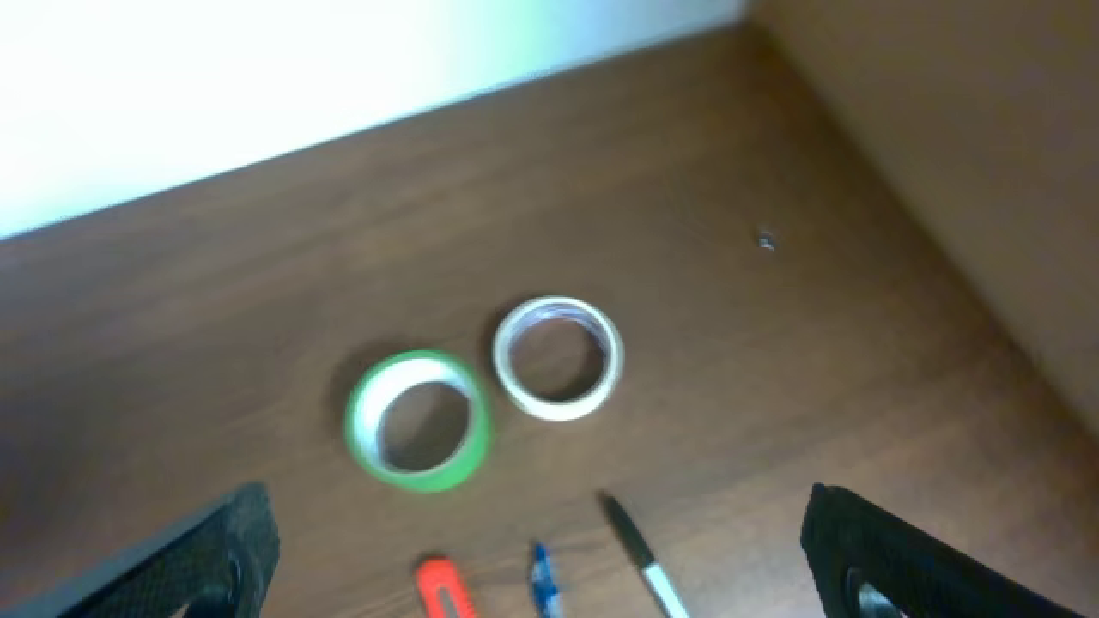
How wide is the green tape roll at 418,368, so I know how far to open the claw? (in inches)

3.7 inches.

